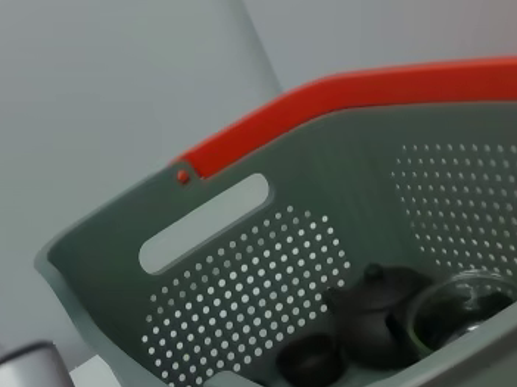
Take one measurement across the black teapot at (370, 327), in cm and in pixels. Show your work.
Real size ≈ 6.8 cm
Endpoints: (364, 363), (382, 266)
Size in the image = √((382 - 364)² + (363 - 266)²) = 99 px
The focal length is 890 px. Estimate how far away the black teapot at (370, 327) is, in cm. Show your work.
Depth = focal length · real size / size in the image = 890 · 6.8 / 99 = 61.1 cm
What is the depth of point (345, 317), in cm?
59.8
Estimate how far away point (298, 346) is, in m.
0.618
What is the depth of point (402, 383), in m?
0.265
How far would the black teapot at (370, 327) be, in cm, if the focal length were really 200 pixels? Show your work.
Depth = focal length · real size / size in the image = 200 · 6.8 / 99 = 13.7 cm
